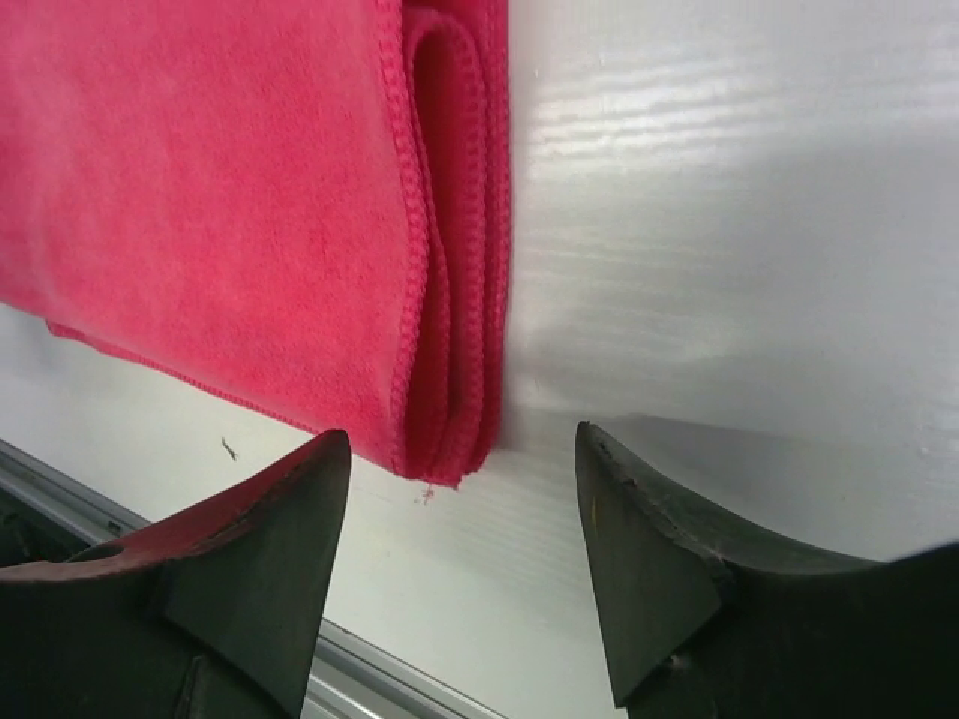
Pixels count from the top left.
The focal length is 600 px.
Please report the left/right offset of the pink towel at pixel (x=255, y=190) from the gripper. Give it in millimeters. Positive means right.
-66
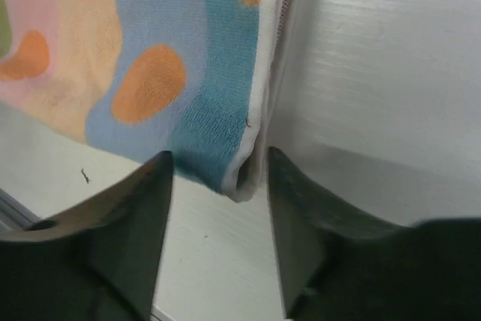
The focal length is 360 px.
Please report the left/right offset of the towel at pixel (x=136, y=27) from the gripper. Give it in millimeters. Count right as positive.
-42
